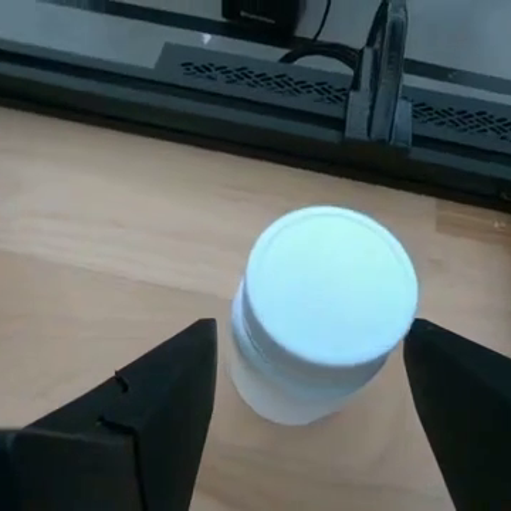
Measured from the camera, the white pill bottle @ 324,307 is 9.2 centimeters away.
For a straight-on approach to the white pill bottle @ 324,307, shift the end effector 0.2 centimeters right and 1.4 centimeters up.
